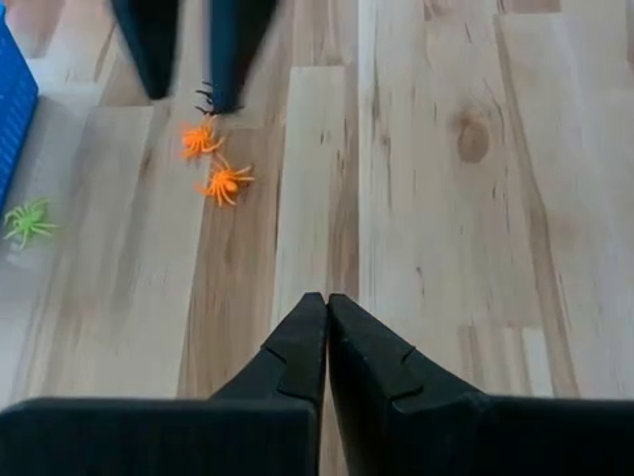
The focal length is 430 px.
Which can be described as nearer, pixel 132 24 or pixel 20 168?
pixel 132 24

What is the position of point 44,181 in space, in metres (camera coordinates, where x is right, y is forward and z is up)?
(-0.169, 0.253, 0.035)

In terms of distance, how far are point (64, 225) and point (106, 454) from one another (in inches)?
9.75

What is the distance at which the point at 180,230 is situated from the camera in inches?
9.37

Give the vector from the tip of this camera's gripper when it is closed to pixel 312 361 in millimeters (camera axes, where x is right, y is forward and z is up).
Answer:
(-4, -41, 0)

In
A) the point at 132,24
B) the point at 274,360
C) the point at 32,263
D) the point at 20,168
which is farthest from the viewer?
the point at 20,168

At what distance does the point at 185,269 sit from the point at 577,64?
0.27 m

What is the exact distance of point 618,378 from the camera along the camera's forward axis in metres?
0.20

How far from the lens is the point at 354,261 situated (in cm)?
22.8

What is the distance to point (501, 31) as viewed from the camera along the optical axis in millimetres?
286

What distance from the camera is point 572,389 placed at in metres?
0.20

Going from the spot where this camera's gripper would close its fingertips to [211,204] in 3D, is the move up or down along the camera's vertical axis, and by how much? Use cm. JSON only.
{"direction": "up", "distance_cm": 3.9}

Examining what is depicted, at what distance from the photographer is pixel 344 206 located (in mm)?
241

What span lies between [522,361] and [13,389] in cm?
25.3

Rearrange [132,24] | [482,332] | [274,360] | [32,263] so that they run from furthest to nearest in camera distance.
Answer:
1. [32,263]
2. [482,332]
3. [132,24]
4. [274,360]

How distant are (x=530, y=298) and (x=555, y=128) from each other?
105mm

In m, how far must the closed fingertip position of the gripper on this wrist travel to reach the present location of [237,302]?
0.12

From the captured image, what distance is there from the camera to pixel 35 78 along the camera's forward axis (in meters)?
0.27

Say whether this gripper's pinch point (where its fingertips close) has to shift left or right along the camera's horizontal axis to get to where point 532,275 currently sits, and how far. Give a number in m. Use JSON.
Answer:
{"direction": "right", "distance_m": 0.106}

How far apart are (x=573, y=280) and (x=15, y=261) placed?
0.30 metres

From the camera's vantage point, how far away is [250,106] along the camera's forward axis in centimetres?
27.0

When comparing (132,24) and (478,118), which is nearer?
(132,24)

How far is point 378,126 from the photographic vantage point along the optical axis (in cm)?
26.1

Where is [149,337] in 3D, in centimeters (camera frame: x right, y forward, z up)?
(-8.7, 21.6, -5.2)

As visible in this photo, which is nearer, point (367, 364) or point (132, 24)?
point (367, 364)

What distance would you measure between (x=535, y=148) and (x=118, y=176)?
24.6 cm

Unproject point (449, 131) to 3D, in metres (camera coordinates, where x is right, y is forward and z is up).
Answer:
(0.078, 0.258, 0.063)
